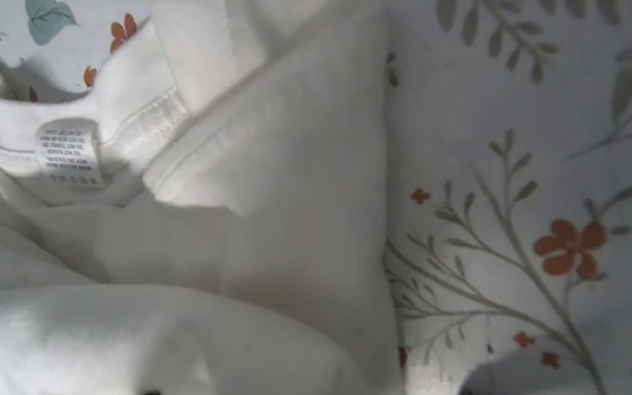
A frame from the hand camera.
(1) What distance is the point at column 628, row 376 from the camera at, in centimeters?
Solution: 8 centimeters.
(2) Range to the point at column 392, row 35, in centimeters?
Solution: 8 centimeters.
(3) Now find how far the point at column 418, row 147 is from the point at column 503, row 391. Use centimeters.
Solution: 6 centimeters.
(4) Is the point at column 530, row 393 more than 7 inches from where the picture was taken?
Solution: No.
